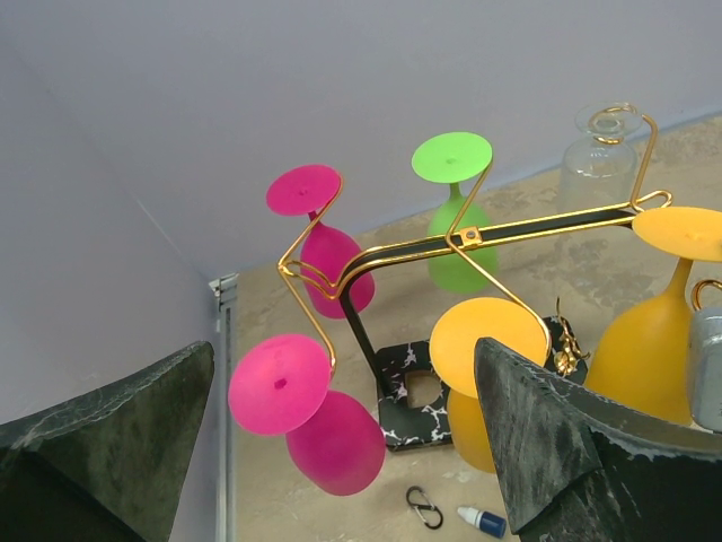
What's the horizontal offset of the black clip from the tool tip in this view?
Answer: right: 81 mm
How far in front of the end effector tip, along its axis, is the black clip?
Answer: 58 mm
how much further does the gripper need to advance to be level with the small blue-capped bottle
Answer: 35 mm
